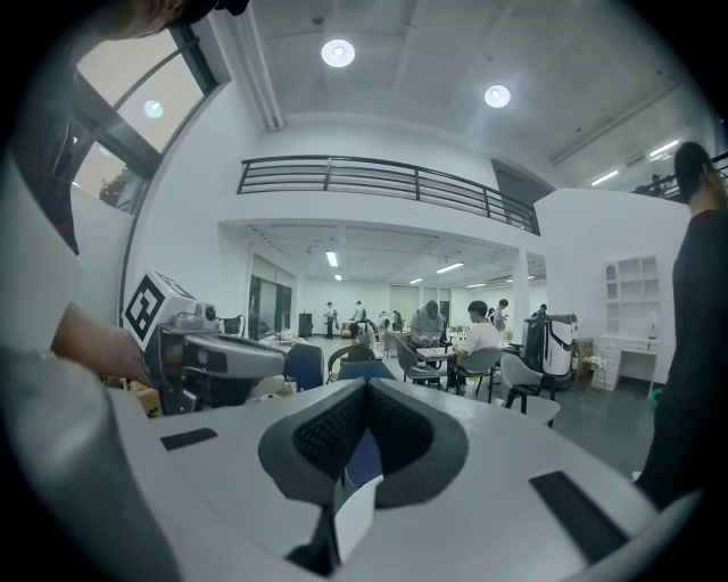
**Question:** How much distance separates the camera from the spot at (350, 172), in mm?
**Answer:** Approx. 2705 millimeters

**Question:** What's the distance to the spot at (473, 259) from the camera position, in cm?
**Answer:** Approx. 471.4 centimeters

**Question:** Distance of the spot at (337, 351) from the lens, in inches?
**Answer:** Approx. 85.3 inches

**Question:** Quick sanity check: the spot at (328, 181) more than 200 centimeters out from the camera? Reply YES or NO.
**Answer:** YES

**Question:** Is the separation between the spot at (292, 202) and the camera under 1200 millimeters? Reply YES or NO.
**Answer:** NO

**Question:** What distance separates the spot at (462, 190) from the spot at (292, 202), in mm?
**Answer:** Approx. 3273 millimeters

